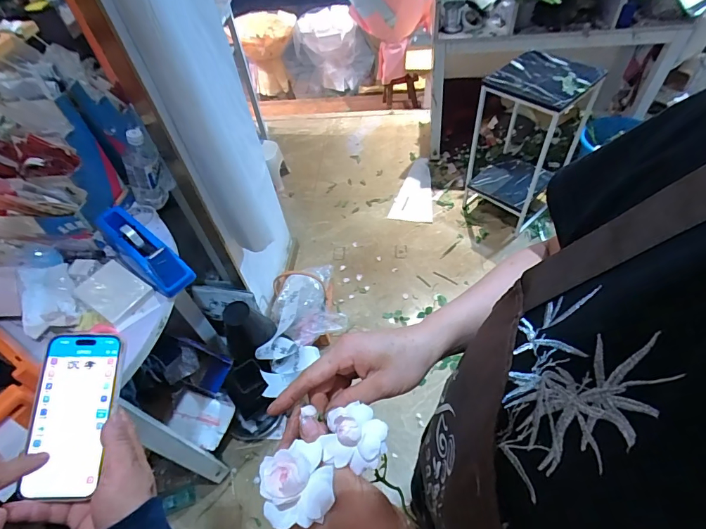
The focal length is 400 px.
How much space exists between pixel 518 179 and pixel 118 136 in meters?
1.500

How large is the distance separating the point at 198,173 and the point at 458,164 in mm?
1449

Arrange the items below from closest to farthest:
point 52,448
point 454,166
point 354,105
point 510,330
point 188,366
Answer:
point 510,330
point 52,448
point 188,366
point 454,166
point 354,105

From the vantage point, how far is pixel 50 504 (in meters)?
0.352

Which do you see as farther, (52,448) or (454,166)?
(454,166)

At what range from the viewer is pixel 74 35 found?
4.005 ft

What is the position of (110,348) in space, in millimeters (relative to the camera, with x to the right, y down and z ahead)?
(-239, 83, 392)

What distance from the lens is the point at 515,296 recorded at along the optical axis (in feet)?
0.950

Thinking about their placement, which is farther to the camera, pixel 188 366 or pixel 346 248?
pixel 346 248

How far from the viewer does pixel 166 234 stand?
896mm

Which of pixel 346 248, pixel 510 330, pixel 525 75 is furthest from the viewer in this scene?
pixel 346 248

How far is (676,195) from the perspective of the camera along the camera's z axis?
21.6 cm

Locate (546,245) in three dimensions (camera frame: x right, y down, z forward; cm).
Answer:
(20.3, -2.0, 41.6)

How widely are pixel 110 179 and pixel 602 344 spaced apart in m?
1.004

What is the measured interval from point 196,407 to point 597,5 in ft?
6.565

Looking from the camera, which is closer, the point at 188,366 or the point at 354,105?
the point at 188,366

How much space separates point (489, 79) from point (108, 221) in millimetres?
1257

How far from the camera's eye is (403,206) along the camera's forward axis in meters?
1.898

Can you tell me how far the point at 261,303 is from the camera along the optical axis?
142.3 centimetres

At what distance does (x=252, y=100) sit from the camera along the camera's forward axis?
2.110 metres

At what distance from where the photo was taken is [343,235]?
5.958 ft

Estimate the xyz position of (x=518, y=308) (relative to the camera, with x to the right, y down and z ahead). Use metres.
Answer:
(0.116, 0.031, 0.278)

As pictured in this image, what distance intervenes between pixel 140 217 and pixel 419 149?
1.624 m
